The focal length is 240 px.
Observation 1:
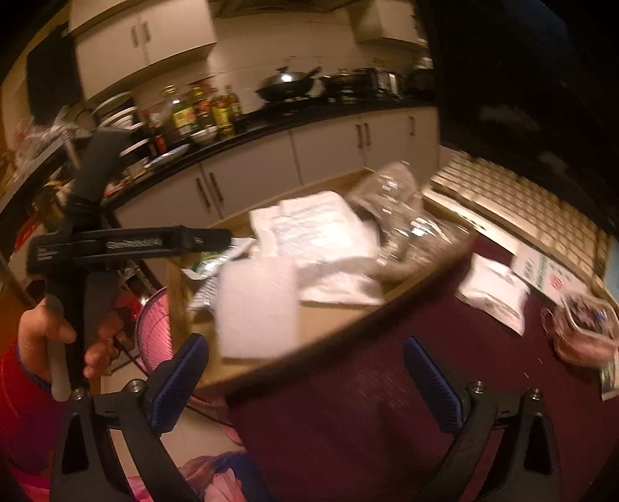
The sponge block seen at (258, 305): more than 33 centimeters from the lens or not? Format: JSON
{"answer": false}
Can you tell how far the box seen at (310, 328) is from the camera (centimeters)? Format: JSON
{"answer_cm": 19.0}
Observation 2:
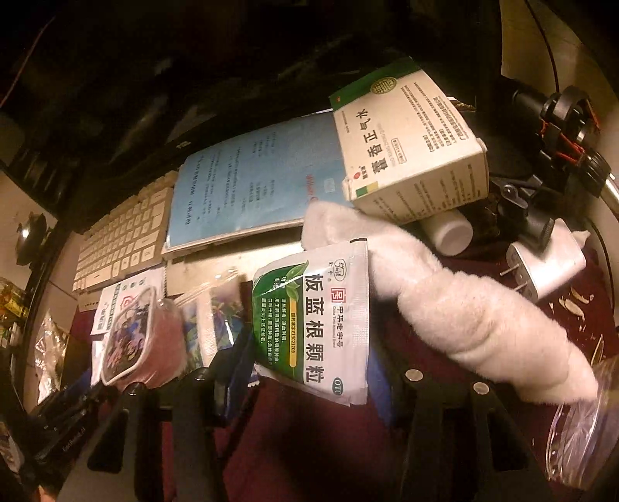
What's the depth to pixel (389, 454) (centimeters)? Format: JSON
{"answer_cm": 8.8}
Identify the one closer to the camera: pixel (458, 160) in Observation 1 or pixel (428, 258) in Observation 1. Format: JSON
{"answer": "pixel (428, 258) in Observation 1"}
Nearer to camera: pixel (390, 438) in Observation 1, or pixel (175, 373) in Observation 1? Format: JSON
{"answer": "pixel (175, 373) in Observation 1"}
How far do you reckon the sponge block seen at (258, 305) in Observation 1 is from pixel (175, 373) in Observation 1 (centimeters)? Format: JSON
{"answer_cm": 10.4}
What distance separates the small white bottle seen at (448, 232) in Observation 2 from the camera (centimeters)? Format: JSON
{"answer_cm": 11.2}
